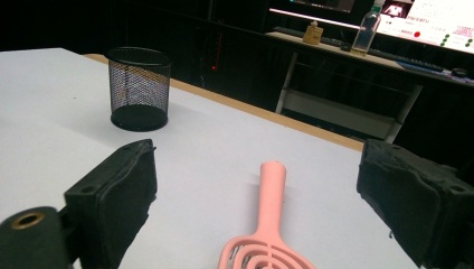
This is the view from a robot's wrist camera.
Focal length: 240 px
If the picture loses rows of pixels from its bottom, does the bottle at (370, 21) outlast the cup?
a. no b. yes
b. yes
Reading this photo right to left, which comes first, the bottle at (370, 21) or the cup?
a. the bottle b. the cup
a. the bottle
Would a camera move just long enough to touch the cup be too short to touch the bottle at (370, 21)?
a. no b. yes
b. yes
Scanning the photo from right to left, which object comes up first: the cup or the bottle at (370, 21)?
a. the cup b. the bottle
b. the bottle
